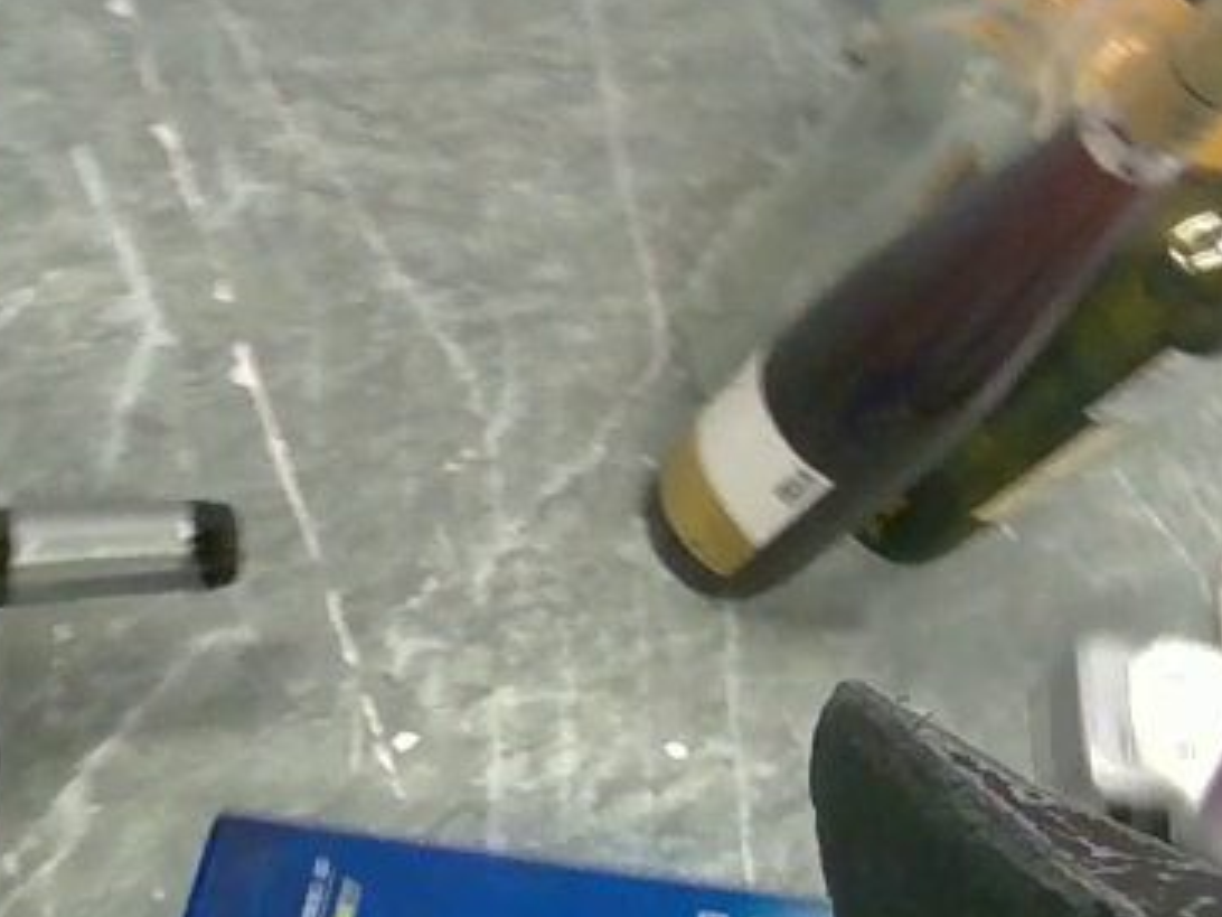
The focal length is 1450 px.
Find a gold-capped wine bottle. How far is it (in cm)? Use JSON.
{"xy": [851, 401], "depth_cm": 49.8}
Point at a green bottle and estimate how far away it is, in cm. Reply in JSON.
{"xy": [1186, 290], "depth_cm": 50.0}
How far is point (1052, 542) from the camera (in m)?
0.693
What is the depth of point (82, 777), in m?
0.488
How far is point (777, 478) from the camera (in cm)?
53.3
